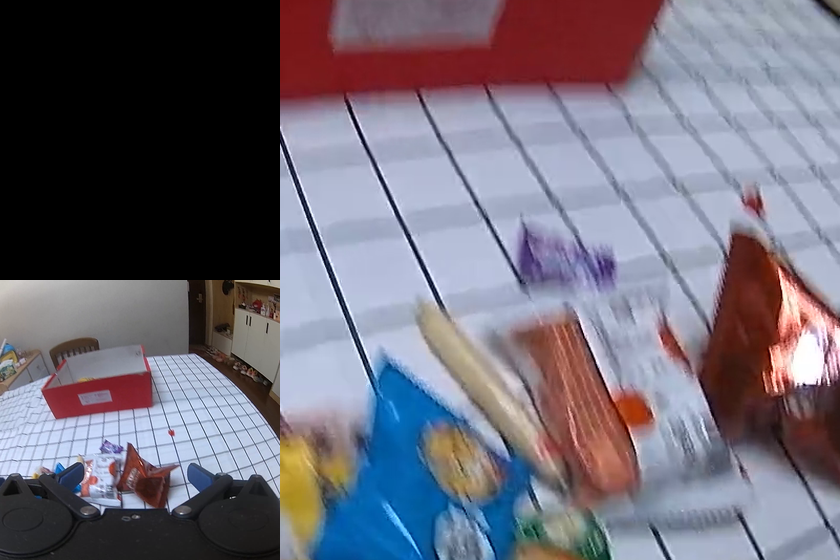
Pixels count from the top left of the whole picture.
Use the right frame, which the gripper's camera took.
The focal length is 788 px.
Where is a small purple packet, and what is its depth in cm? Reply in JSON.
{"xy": [561, 257], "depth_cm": 32.1}
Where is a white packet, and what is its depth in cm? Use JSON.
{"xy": [661, 376], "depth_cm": 27.5}
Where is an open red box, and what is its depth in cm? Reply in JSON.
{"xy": [375, 2], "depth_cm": 31.1}
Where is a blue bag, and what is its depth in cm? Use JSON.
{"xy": [422, 524], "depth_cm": 21.1}
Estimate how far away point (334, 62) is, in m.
0.336
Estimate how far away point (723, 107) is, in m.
0.435
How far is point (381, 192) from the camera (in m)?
0.332
